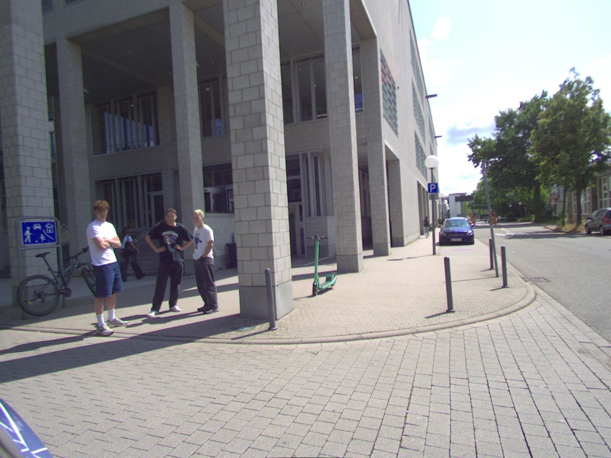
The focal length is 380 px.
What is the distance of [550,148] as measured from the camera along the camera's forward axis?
27.8m

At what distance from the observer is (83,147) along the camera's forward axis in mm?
15140

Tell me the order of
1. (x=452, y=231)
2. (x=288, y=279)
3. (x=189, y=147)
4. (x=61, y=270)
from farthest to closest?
1. (x=452, y=231)
2. (x=189, y=147)
3. (x=61, y=270)
4. (x=288, y=279)

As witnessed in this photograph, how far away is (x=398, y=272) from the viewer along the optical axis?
1038 centimetres

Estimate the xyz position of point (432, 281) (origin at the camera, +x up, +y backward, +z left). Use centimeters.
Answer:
(-118, -868, -292)

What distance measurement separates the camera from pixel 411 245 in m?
21.4

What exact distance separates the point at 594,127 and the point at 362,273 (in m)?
25.3

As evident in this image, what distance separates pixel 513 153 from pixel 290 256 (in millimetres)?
66394

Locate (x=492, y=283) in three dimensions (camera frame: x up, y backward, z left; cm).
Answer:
(-113, -816, -403)

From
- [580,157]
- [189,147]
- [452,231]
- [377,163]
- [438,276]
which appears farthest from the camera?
[580,157]

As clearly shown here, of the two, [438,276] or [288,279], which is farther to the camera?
[438,276]

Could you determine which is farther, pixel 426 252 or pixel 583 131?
pixel 583 131

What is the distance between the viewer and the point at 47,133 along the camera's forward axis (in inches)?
327

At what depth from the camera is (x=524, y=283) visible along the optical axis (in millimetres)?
8163

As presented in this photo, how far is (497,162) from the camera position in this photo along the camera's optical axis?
55904 mm

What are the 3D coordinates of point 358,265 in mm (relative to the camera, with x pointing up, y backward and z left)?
(-1014, -10812, -1520)

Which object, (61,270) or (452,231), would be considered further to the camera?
(452,231)

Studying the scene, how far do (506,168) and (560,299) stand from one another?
57.9 meters

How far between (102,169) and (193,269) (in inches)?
707

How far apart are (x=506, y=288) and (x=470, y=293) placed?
987 mm

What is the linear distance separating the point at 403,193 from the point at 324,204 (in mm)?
6400

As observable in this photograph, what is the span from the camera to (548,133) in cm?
2701

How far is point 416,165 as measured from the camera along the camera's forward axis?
32.9 metres
